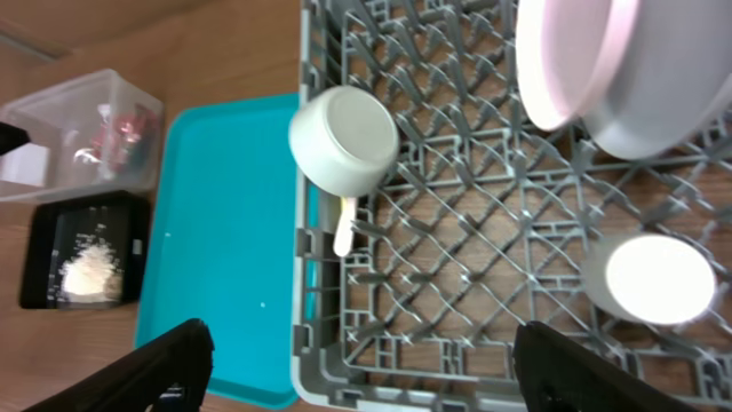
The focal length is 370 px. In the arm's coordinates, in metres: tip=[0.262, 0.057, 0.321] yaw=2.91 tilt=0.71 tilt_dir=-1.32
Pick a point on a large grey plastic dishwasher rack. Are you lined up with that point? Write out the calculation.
Large grey plastic dishwasher rack: at (486, 211)
Going straight down, the gripper lands at: (477, 292)
Gap right in the image ≈ 0.014 m
Gap up in the image ≈ 0.084 m
Image right, in the arm's axes = (cos(yaw), sin(yaw)) = (cos(2.91), sin(2.91)) = (-0.973, 0.230)
Image up, in the arm's axes = (-sin(yaw), cos(yaw)) = (-0.230, -0.973)
Move = gap right * image right + gap up * image up = 0.014 * (-0.973, 0.230) + 0.084 * (-0.230, -0.973) = (-0.033, -0.079) m
Target = tip + move = (0.262, 0.057) + (-0.033, -0.079) = (0.229, -0.022) m
Distance to move = sqrt((-0.033)^2 + (-0.079)^2) = 0.086 m
Lined up (within 0.02 m)? 0.086 >= 0.02, so no
